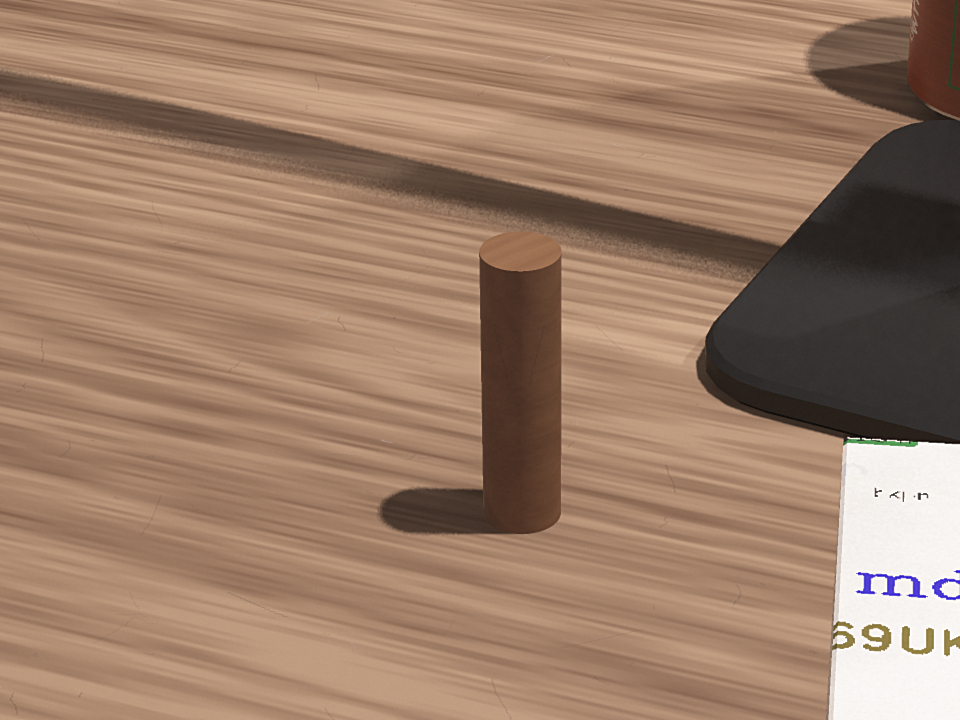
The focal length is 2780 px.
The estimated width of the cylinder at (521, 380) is nineteen millimetres.
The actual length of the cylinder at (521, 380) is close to seventy-six millimetres.
